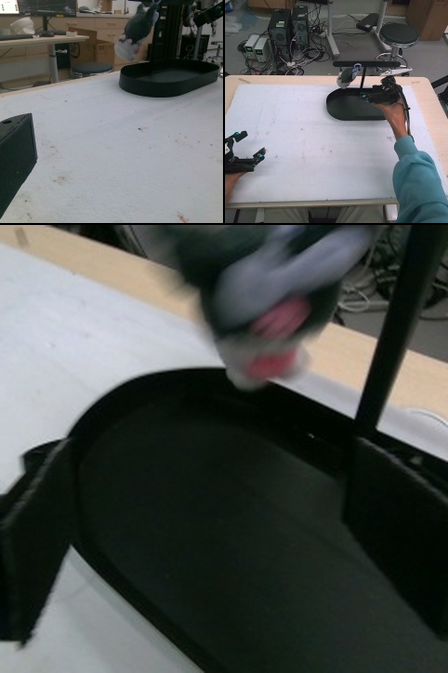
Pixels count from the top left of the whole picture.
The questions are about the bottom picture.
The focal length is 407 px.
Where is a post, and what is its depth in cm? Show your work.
Location: (394, 328)
Edges: (384, 322), (412, 332)
Span in the image = sqrt((412 - 384)^2 + (332 - 322)^2) = 30 px
True span: about 1.1 cm
Distance from the camera = focal length * true span / span in the image = 407 * 1.1 / 30 = 14.9 cm
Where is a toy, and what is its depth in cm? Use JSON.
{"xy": [269, 281], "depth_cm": 15.7}
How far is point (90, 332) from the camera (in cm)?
37.1
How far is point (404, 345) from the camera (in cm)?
16.0
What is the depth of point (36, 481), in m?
0.079
